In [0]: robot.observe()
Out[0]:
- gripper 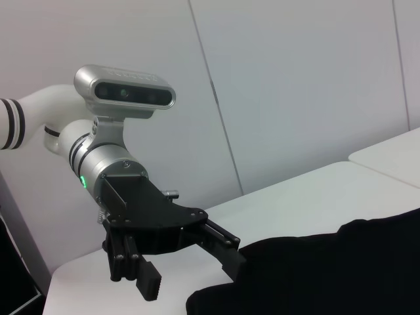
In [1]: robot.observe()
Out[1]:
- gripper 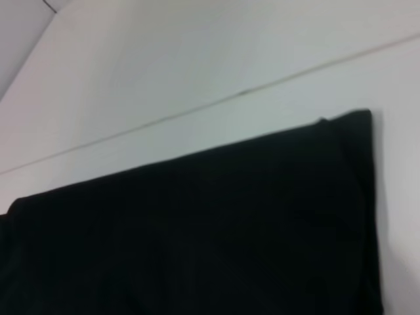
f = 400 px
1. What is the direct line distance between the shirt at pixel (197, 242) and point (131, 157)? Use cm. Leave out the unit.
17.8
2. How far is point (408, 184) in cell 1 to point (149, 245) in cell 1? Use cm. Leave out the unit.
22.0
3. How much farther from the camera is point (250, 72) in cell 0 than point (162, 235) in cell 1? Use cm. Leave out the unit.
41.7
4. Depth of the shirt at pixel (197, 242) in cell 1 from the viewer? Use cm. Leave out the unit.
33.1
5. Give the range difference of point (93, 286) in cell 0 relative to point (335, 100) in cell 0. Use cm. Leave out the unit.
-21.6
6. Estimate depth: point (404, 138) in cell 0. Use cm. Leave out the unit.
81.8
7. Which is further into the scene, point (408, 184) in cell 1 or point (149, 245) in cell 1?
point (149, 245) in cell 1
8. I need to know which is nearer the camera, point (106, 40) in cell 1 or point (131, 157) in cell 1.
point (131, 157) in cell 1
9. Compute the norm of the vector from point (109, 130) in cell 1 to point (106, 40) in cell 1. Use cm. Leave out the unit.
29.0
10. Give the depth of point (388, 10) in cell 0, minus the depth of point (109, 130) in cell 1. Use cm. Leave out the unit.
25.2
